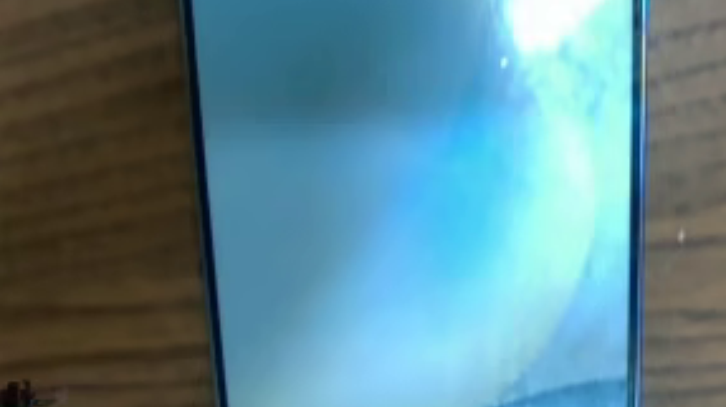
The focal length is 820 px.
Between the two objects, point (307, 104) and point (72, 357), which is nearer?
point (307, 104)

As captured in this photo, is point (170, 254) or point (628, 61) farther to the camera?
point (170, 254)

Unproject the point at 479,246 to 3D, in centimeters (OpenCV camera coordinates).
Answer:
(2.0, 0.7, 14.0)

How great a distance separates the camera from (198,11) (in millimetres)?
135

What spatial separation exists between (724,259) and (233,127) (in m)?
0.091

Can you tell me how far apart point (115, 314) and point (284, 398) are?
0.035 m

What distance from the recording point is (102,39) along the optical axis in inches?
5.71

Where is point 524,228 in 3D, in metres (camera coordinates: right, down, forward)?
(0.028, 0.004, 0.139)

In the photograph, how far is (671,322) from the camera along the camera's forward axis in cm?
15.1

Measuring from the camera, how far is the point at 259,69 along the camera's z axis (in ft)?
0.447

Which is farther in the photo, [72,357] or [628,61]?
[72,357]

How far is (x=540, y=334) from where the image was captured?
0.143 meters

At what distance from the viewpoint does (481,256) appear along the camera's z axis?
0.462ft

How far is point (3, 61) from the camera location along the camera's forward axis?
0.483ft

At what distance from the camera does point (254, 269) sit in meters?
0.145

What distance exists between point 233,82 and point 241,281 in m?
0.035

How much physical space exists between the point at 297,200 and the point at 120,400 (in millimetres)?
55

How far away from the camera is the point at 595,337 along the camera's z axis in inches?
5.63

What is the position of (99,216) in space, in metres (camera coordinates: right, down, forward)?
(-0.047, 0.002, 0.153)

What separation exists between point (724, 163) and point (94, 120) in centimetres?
11.2

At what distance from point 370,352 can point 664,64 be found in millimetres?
72
